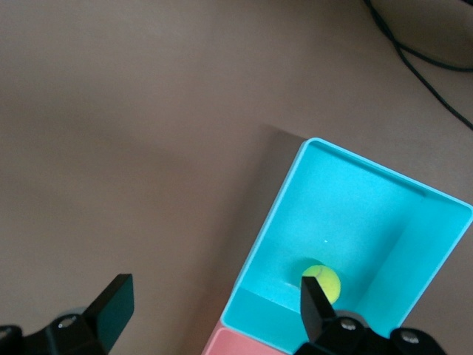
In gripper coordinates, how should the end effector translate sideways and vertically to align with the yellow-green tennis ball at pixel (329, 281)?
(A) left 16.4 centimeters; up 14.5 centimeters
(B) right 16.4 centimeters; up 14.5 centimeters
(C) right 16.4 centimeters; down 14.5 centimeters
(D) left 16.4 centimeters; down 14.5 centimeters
(C)
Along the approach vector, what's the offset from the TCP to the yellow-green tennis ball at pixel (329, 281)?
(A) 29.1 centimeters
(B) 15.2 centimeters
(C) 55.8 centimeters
(A)
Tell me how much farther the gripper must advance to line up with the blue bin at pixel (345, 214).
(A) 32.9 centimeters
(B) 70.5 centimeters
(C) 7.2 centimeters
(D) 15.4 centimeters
(A)
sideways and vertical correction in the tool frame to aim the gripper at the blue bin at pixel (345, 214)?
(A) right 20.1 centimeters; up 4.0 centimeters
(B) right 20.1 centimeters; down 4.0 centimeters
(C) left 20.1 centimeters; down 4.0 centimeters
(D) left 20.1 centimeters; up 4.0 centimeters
(B)
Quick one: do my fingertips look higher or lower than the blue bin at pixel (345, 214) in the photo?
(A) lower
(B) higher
(A)
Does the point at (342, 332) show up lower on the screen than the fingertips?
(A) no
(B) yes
(B)
